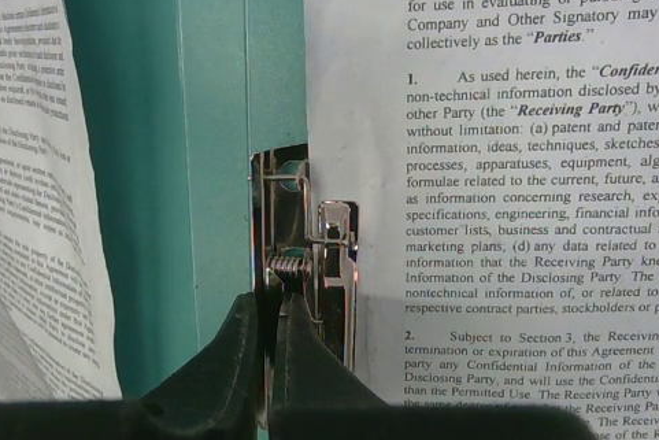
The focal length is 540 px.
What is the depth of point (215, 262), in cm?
16.2
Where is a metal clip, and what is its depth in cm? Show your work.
Location: (306, 254)
Opposite edges: (254, 258), (354, 255)
Apparent size = √((354 − 254)² + (258 − 255)²) = 100 px
True size ≈ 2.7 cm
Depth = focal length × true size / apparent size = 540 × 2.7 / 100 = 14.6 cm
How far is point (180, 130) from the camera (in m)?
0.158
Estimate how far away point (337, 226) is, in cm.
14.6
